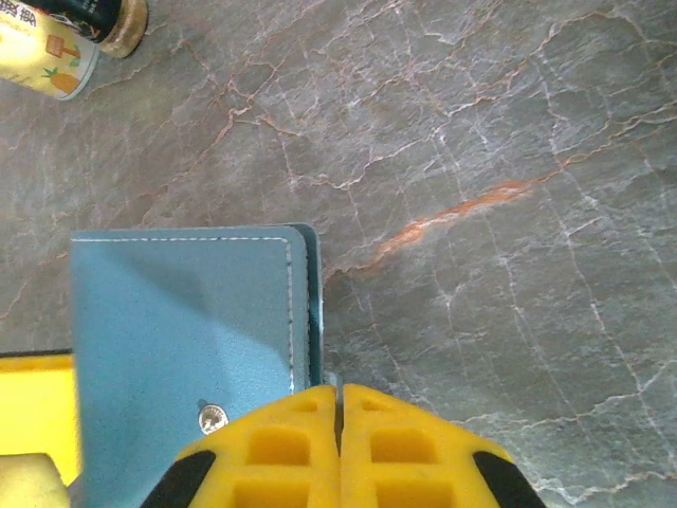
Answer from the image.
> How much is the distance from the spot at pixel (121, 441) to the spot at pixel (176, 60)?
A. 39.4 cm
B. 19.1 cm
B. 19.1 cm
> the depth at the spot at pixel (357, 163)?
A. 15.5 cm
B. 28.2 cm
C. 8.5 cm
A. 15.5 cm
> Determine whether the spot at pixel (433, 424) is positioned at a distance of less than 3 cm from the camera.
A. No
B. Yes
A. No
